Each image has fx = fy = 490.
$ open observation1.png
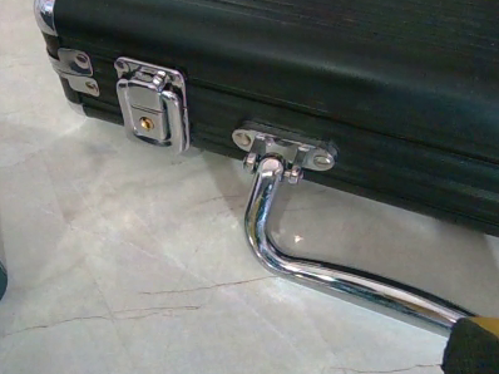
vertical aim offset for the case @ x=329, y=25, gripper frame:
up 1.7 inches
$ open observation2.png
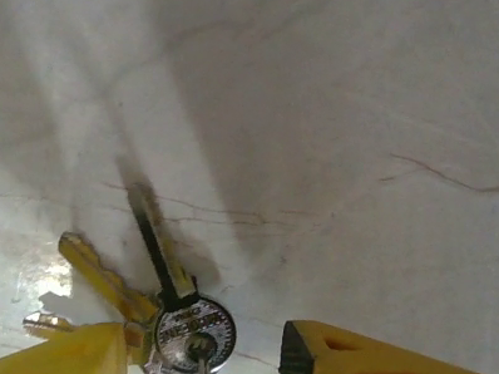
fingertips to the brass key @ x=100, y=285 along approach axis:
0.4 inches
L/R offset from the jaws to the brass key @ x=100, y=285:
left 0.8 inches
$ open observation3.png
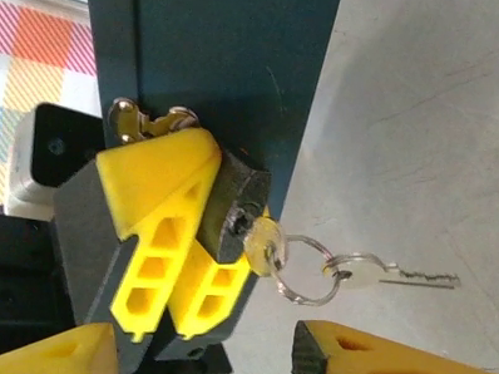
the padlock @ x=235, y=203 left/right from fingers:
right 0.4 inches
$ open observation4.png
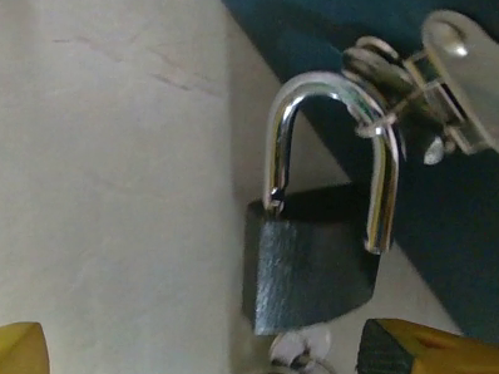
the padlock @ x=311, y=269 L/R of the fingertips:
right
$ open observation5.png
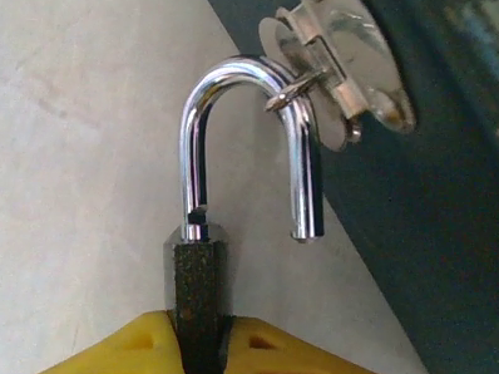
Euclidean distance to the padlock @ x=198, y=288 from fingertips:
0.7 inches
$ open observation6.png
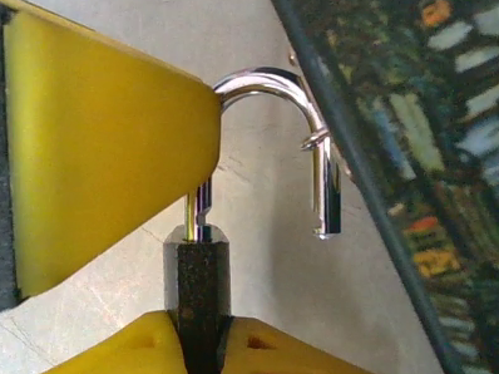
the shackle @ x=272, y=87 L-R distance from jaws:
right 0.4 inches
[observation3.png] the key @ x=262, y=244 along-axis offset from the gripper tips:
2.0 inches
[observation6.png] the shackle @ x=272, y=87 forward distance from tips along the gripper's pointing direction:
0.4 inches
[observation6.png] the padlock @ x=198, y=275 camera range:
3.3 inches
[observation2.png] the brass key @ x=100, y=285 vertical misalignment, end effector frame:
up 0.3 inches
